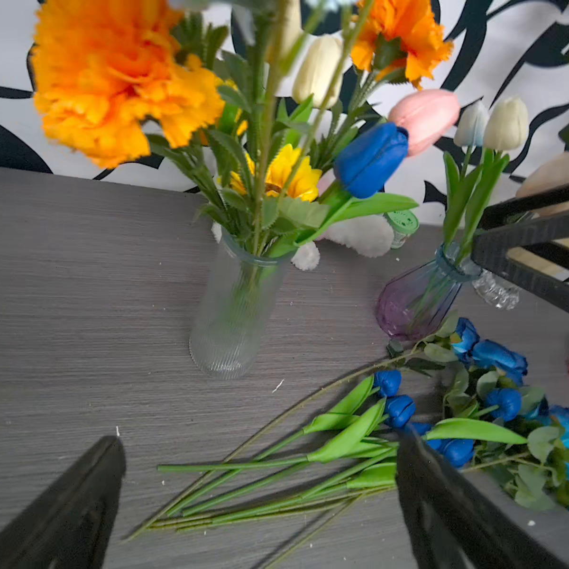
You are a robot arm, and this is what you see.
Relative to the end effector, the purple vase at (417, 305) falls on the right.
The approach depth from the fingertips to the purple vase at (417, 305) is about thirty-one centimetres.
